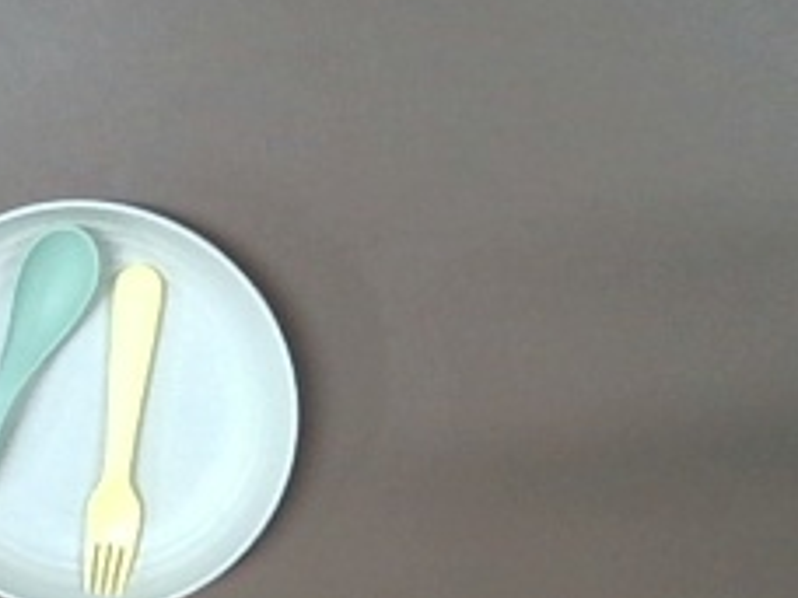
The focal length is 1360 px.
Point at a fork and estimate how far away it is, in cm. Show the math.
Position in the image: (134, 302)
Opposite edges: (106, 596), (138, 262)
Apparent span = √((138 − 106)² + (596 − 262)²) = 336 px
True span ≈ 16.0 cm
Depth = focal length × true span ÷ apparent span = 1360 × 16.0 ÷ 336 = 64.8 cm
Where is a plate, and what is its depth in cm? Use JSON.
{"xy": [222, 389], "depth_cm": 64.1}
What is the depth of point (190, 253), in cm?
62.2
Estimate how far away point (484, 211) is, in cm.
62.3
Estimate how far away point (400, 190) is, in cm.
62.3
